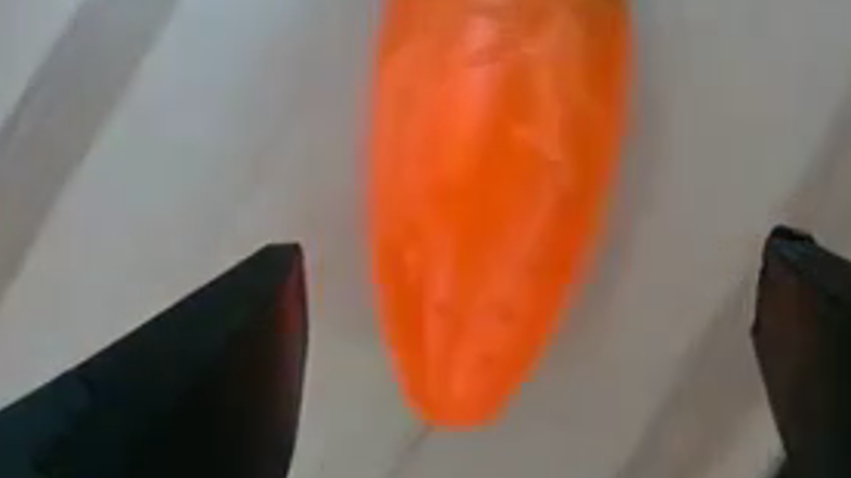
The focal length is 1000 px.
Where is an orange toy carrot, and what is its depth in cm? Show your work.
Position in the image: (501, 66)
Endpoints: (375, 102), (624, 127)
Span in pixels = sqrt((624 - 375)^2 + (127 - 102)^2) = 250 px
True span: about 3.5 cm
Distance = focal length * true span / span in pixels = 1000 * 3.5 / 250 = 14.0 cm
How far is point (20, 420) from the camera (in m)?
0.07
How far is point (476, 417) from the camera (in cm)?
14.8
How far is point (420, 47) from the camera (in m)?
0.14
